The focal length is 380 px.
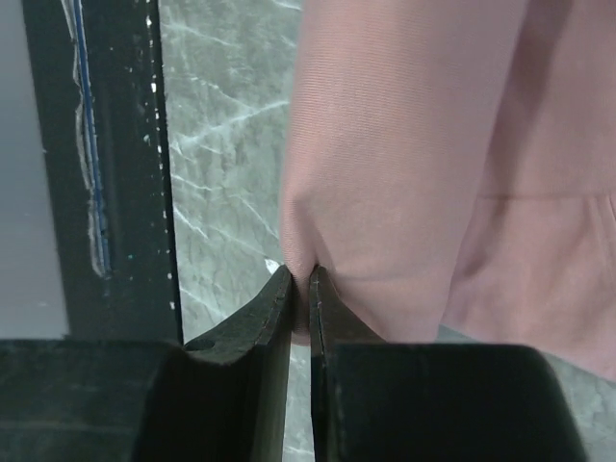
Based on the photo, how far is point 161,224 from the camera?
0.250m

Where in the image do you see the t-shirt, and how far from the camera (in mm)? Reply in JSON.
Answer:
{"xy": [415, 144], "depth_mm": 127}

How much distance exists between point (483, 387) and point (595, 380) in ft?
0.559

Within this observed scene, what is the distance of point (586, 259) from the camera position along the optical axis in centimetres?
14.7

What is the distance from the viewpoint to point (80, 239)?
279 mm

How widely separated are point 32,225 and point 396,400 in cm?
36.3

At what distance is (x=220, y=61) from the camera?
0.702 feet

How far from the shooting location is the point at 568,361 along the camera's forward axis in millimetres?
153

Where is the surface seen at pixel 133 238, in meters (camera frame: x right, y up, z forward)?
(-0.126, -0.006, 0.260)

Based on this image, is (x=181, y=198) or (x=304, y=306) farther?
(x=181, y=198)

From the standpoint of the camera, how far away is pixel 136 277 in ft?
0.870

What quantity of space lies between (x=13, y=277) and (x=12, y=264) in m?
0.013

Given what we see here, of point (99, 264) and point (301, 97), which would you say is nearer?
point (301, 97)

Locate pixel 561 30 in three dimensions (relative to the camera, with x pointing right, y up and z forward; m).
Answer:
(0.091, 0.073, 0.138)

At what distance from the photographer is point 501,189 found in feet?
0.511

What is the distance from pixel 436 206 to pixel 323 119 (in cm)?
5.0

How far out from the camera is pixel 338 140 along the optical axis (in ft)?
0.413
